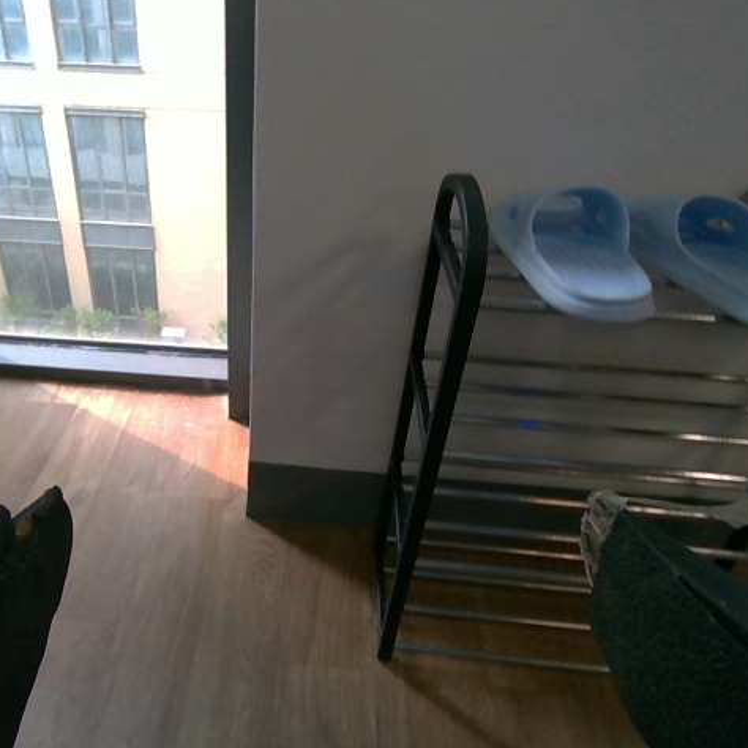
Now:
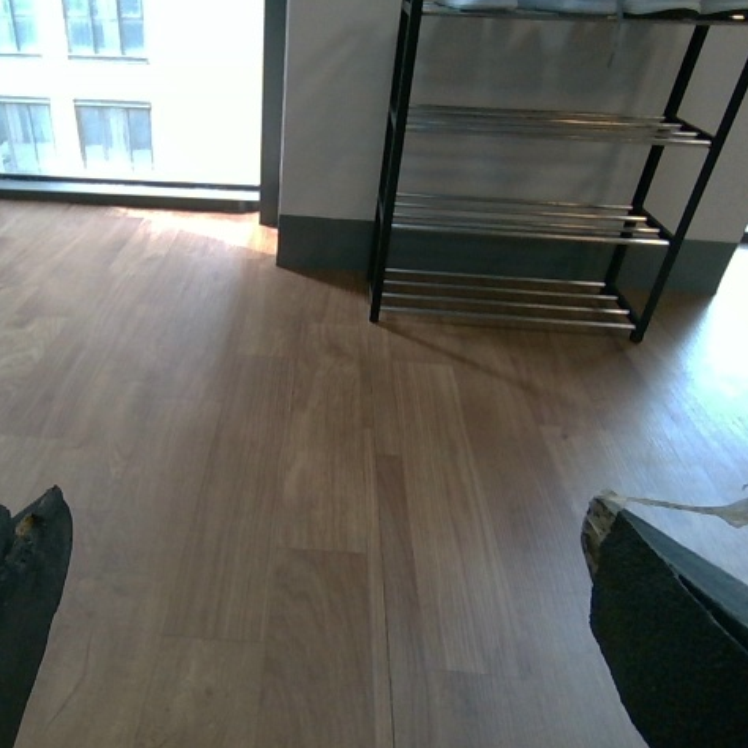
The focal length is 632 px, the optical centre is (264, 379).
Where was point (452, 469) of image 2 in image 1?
hidden
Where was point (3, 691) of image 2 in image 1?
on the gripper
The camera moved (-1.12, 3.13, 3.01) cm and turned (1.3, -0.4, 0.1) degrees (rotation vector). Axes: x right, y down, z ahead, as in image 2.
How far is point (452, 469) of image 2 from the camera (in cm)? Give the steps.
Same point in image 1: hidden, so can't triangulate
Depth ≈ 81.3 cm
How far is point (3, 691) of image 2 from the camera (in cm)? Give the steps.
Same point in image 1: it moves with the camera, so can't triangulate
Depth ≈ 7.9 cm
